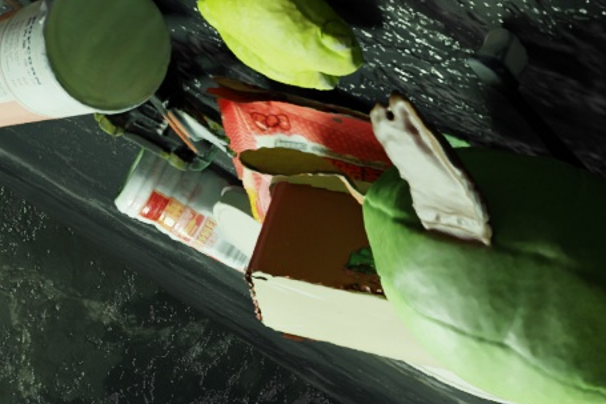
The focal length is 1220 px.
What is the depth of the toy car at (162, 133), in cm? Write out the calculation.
Endpoints: (97, 113), (207, 167)
Physical size ~ 8.2 cm
Size in the image = sqrt((207 - 97)**2 + (167 - 113)**2) = 123 px
Distance from the camera = focal length * physical size / size in the image = 1220 * 8.2 / 123 = 81.3 cm
